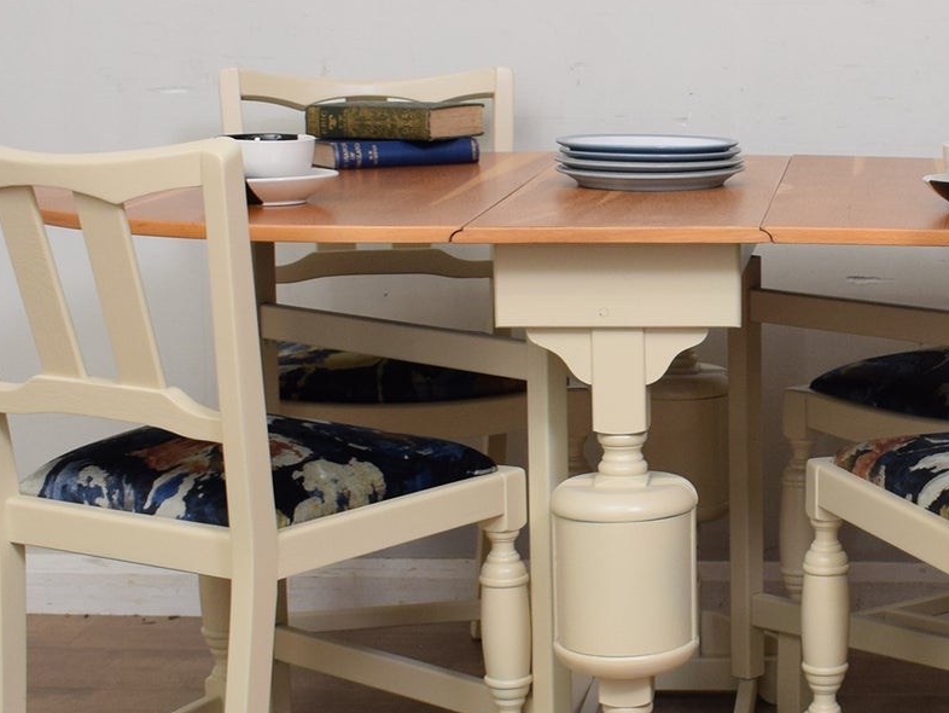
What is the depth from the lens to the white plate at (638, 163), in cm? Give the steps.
Opposite edges: (557, 165), (743, 164)
Physical size across the view ~ 23.3 cm
Size in the image = sqrt((743 - 557)**2 + (165 - 164)**2) = 186 px
Focal length ~ 1830 px
Distance = focal length * physical size / size in the image = 1830 * 23.3 / 186 = 229.2 cm
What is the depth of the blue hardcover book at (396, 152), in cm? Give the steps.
Opposite edges: (314, 155), (480, 153)
Physical size across the view ~ 24.0 cm
Size in the image = sqrt((480 - 314)**2 + (155 - 153)**2) = 166 px
Distance = focal length * physical size / size in the image = 1830 * 24.0 / 166 = 264.6 cm
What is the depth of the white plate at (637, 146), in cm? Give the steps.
Opposite edges: (558, 145), (737, 145)
Physical size across the view ~ 22.5 cm
Size in the image = 737 - 558 = 179 px
Distance = focal length * physical size / size in the image = 1830 * 22.5 / 179 = 230.0 cm
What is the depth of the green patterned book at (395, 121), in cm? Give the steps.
Opposite edges: (305, 118), (483, 120)
Physical size across the view ~ 25.6 cm
Size in the image = sqrt((483 - 305)**2 + (120 - 118)**2) = 178 px
Distance = focal length * physical size / size in the image = 1830 * 25.6 / 178 = 263.2 cm
